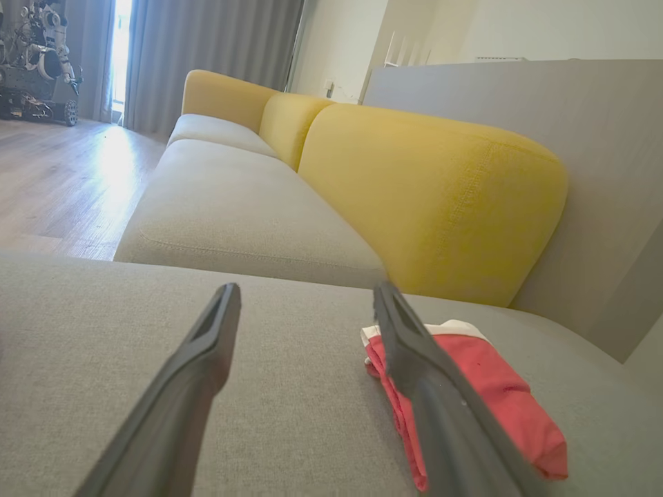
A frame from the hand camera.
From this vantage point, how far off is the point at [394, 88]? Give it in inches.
approx. 62.8 inches
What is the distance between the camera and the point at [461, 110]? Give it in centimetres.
approx. 118.3 centimetres
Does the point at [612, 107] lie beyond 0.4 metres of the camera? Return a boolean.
true
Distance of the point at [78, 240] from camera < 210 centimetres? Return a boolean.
true
